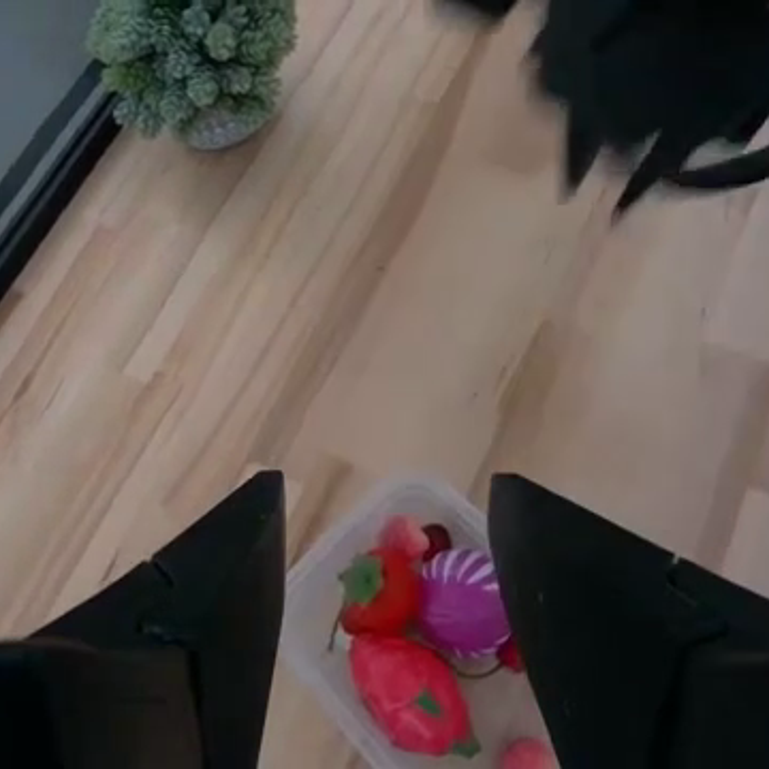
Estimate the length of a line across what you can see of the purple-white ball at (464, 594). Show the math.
Real size ≈ 5.3 cm
Edges: (464, 550), (464, 656)
Size in pixels = 656 - 550 = 106 px
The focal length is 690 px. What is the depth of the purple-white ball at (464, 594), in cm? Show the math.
Distance = focal length × real size / size in pixels = 690 × 5.3 / 106 = 34.5 cm
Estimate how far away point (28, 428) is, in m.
0.488
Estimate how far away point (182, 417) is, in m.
0.470
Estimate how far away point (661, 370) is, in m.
0.424
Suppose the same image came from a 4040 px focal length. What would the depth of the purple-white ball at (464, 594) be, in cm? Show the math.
Distance = focal length × real size / size in pixels = 4040 × 5.3 / 106 = 202.0 cm
